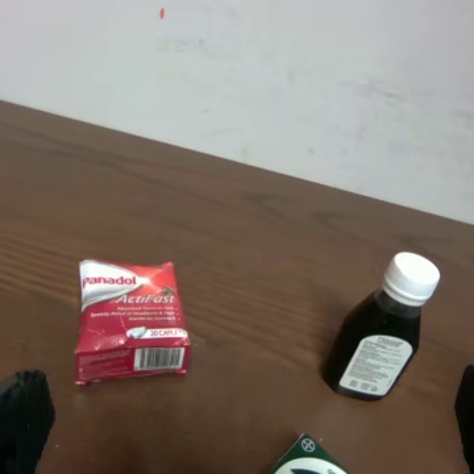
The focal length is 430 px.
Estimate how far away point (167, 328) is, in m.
0.277
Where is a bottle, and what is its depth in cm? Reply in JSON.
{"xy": [377, 342], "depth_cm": 27.7}
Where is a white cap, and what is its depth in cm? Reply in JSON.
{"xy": [412, 275], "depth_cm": 25.5}
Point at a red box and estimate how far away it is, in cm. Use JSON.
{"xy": [133, 344], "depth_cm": 26.5}
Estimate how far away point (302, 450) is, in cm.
23.8
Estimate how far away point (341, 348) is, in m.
0.295
